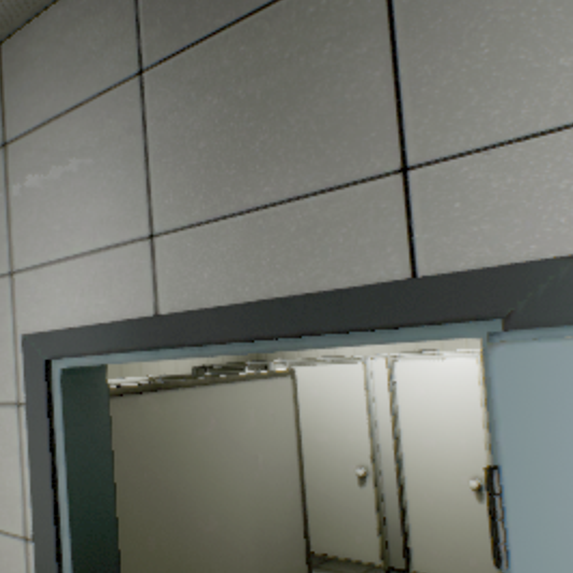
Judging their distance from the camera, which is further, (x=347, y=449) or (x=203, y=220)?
(x=347, y=449)

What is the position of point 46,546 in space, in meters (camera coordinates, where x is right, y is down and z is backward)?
(-0.83, 0.90, -2.27)

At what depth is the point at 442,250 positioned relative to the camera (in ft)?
4.65

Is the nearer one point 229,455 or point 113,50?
point 113,50

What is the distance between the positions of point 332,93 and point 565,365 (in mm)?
787

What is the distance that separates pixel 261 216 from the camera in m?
1.72

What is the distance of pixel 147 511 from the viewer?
2.61 metres

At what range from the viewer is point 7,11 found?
90.7 inches

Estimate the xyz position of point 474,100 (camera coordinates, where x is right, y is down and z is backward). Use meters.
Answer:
(0.35, -0.35, -1.39)

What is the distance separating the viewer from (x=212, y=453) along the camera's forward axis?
292cm

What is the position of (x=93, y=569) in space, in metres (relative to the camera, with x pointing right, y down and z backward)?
(-0.67, 0.97, -2.27)

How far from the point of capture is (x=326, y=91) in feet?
5.26

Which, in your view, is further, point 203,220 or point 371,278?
point 203,220

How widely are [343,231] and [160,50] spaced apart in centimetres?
84

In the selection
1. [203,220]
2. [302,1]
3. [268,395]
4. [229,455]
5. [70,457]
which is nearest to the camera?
[302,1]

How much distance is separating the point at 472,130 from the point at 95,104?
1.27 metres

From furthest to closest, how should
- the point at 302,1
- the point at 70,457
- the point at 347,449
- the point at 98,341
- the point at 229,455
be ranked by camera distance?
the point at 347,449
the point at 229,455
the point at 70,457
the point at 98,341
the point at 302,1

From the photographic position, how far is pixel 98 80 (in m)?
2.15

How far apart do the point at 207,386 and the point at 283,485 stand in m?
0.68

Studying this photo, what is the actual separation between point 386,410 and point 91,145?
424cm

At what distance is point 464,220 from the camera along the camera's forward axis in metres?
1.39

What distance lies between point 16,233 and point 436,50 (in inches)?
65.9

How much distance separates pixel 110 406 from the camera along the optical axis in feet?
8.32
